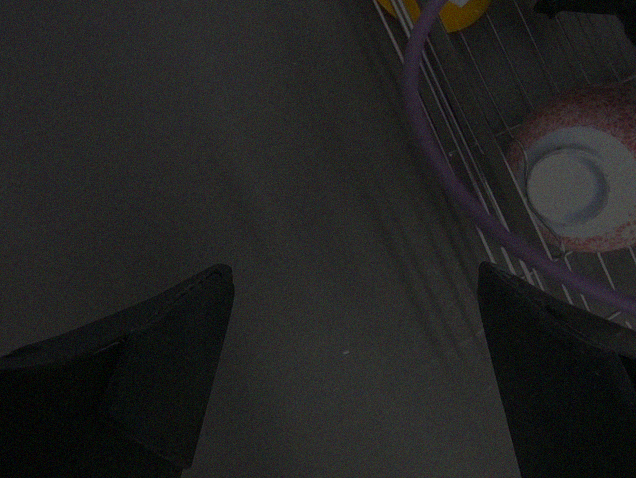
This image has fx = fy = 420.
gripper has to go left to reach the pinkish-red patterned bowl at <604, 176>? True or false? false
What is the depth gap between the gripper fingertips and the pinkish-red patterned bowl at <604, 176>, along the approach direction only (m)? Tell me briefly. About 0.091 metres, forward only.
